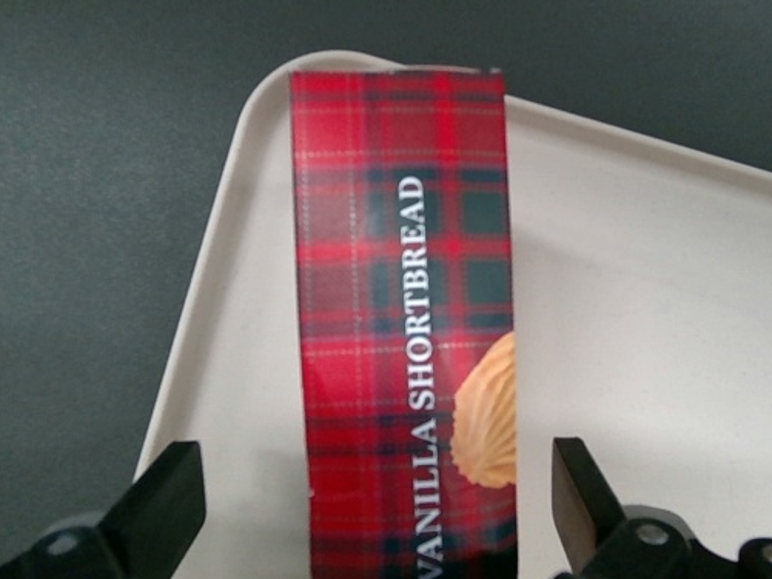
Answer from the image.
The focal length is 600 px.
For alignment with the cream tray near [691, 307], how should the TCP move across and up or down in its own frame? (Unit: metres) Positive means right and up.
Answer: 0.115, 0.021
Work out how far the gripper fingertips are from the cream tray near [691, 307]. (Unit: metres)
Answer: 0.134
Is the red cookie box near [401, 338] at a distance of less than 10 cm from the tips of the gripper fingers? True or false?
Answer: True.
